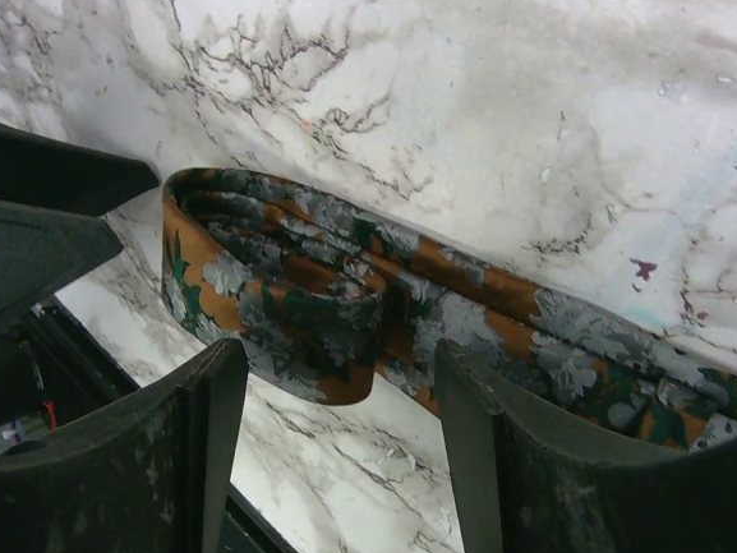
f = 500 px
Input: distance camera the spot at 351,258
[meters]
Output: around 0.180 meters
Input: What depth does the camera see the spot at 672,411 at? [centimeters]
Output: around 13.1 centimeters
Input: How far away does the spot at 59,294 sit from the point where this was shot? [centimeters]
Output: around 32.9 centimeters
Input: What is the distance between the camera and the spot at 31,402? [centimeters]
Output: around 34.3 centimeters
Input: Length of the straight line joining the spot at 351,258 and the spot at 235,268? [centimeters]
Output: around 4.5 centimeters
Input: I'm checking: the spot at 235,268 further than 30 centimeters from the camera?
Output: no
